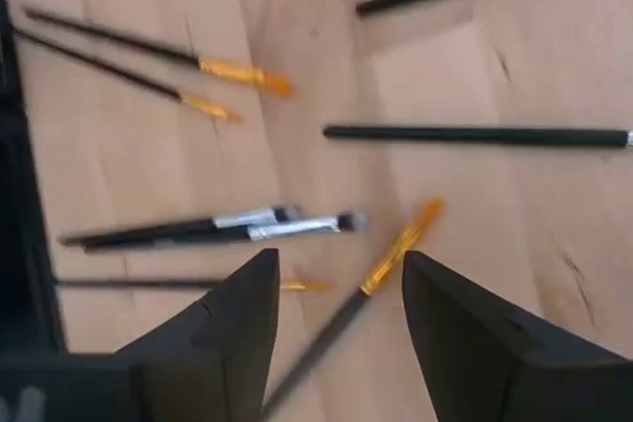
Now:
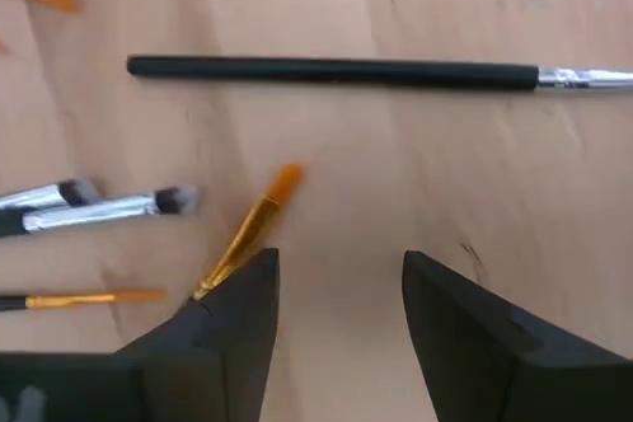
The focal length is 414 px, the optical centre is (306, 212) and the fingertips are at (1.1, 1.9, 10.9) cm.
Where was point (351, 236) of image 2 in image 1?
[477, 252]
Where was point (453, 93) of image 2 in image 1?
[558, 149]
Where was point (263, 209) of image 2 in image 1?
[413, 230]
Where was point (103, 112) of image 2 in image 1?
[303, 161]
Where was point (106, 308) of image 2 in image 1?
[295, 294]
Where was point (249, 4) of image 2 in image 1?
[407, 88]
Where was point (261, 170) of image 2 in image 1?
[412, 203]
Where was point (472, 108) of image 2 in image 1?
[574, 160]
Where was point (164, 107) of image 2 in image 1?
[346, 158]
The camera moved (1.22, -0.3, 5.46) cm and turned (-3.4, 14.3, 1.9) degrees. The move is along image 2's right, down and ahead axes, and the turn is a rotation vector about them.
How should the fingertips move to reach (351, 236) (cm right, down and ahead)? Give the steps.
In image 1: (477, 252)
Lens distortion: small
Corrected for the turn = (477, 252) rotated by (3.4, -14.3, -1.9) degrees = (366, 222)
Shift in x = 366 - 351 = 15 px
Pixels from centre = 366 - 306 = 60 px
Depth = (focal length * move right - pixels from centre * move ahead) / shift = (414 * 1.22 - 60 * 5.46) / 15 = (505.08 - 327.6) / 15 = 177.48 / 15 = 11.8 cm
Right of the camera = (x - centre x) * depth / focal length = (351 - 306) * 11.8 / 414 = 1.3 cm
Down from the camera = (y - centre y) * depth / focal length = (236 - 212) * 11.8 / 414 = 0.7 cm
Offset = (right, down, depth) - fingertips = (1.3, 0.7, 11.8) - (1.1, 1.9, 10.9) = (0.2, -1.2, 0.9) cm
If I closed now, would that point be between the fingertips? maybe
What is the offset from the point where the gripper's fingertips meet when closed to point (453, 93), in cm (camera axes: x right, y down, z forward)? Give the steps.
In image 1: (558, 149)
Lens distortion: small
Corrected for the turn = (558, 149) rotated by (3.4, -14.3, -1.9) degrees = (432, 126)
Shift in y = 126 - 93 = 33 px
Pixels from centre = 126 - 212 = -86 px
Depth = (focal length * move down - pixels from centre * move ahead) / shift = (414 * (-0.3) - (-86) * 5.46) / 33 = (-124.2 - (-469.56)) / 33 = 345.36 / 33 = 10.5 cm
Right of the camera = (x - centre x) * depth / focal length = (453 - 306) * 10.5 / 414 = 3.7 cm
Down from the camera = (y - centre y) * depth / focal length = (93 - 212) * 10.5 / 414 = -3.0 cm
Offset = (right, down, depth) - fingertips = (3.7, -3.0, 10.5) - (1.1, 1.9, 10.9) = (2.6, -4.9, -0.4) cm
If I closed now, would that point be between the fingertips? no
